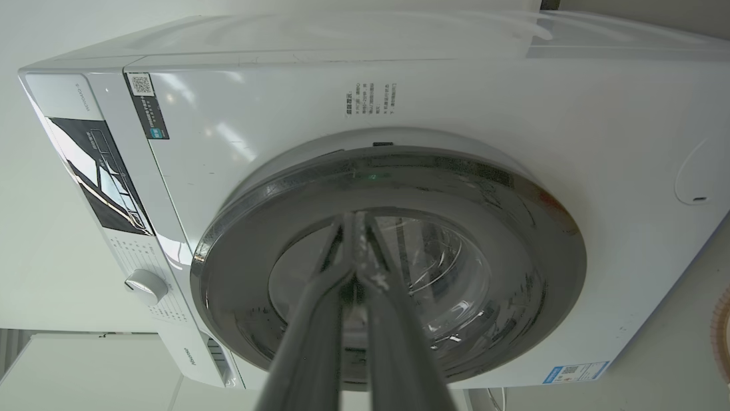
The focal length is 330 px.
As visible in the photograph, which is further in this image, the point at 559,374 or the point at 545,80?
the point at 559,374

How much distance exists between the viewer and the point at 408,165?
299 millimetres

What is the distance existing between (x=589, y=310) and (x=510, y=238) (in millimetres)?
302

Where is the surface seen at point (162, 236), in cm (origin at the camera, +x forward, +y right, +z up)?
(41.2, -26.4, -4.1)

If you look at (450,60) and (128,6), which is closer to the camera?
(450,60)

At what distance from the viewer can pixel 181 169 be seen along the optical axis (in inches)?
13.93

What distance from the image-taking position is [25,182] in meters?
1.089

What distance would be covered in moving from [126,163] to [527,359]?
723mm

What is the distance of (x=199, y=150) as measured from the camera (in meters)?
0.340

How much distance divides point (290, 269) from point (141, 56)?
0.296 metres

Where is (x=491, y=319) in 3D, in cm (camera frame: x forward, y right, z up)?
(49.2, 18.7, -16.8)

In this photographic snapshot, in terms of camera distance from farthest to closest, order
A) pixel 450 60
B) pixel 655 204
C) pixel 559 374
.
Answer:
pixel 559 374 > pixel 655 204 > pixel 450 60

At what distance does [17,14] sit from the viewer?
0.791 m

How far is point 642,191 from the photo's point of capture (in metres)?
0.413

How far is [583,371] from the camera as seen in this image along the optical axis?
67.5 centimetres

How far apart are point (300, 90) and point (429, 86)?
124 millimetres

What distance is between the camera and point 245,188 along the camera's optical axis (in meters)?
0.347

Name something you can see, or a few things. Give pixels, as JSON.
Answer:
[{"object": "laundry basket", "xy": [728, 321]}]
